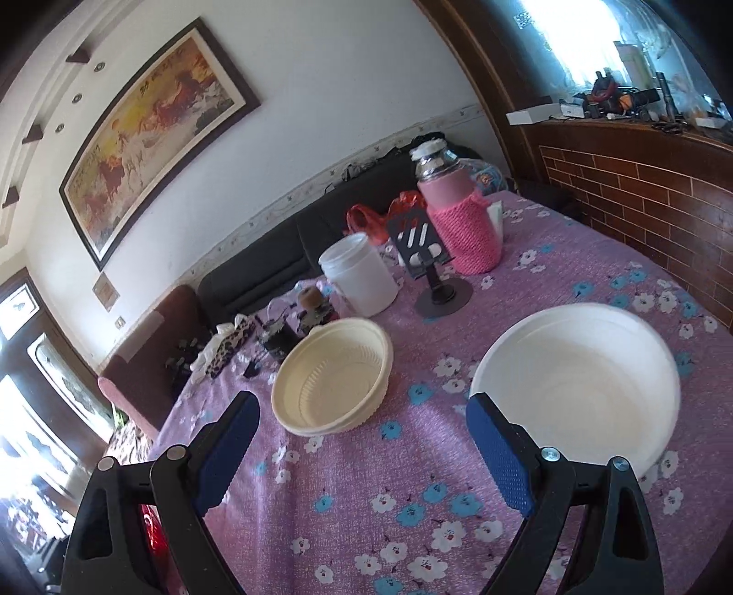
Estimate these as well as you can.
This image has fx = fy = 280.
<question>What's the as-the-crow-flies distance from pixel [248, 204] to pixel [522, 403]?
a. 1.8m b. 0.8m</question>
<answer>a</answer>
<question>What's the as-the-crow-flies distance from pixel [397, 80] to pixel [539, 350]?
a. 2.8m b. 1.7m</question>
<answer>b</answer>
<question>What's the as-the-crow-flies distance from pixel [506, 485] to pixel [369, 189]?
a. 0.4m b. 1.4m c. 0.8m</question>
<answer>b</answer>
